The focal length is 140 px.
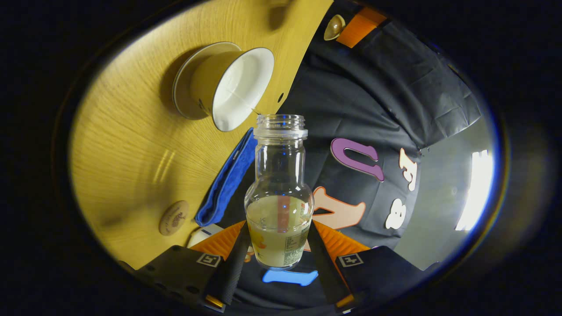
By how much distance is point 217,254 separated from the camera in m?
0.065

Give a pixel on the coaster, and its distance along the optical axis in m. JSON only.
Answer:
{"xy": [174, 217], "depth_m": 0.167}

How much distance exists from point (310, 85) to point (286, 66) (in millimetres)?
281

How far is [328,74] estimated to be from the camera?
1.826 feet

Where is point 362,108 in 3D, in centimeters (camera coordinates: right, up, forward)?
(42.5, 31.8, 60.2)

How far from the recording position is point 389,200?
64.7cm

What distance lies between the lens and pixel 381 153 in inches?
28.02

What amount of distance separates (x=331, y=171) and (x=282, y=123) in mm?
601

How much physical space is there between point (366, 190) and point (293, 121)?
2.389ft

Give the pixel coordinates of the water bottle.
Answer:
[280,198]

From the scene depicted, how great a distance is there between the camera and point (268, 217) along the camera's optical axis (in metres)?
0.089

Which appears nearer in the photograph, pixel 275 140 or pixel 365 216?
pixel 275 140

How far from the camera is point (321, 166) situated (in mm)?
636

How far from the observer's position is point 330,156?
655mm

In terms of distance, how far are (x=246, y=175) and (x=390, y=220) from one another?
92.1 centimetres

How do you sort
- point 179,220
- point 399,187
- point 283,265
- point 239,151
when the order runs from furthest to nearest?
1. point 399,187
2. point 239,151
3. point 179,220
4. point 283,265

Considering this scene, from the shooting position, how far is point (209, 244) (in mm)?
75

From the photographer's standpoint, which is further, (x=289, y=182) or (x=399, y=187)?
(x=399, y=187)

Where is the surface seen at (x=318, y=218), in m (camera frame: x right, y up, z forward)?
(0.159, -0.275, 0.543)
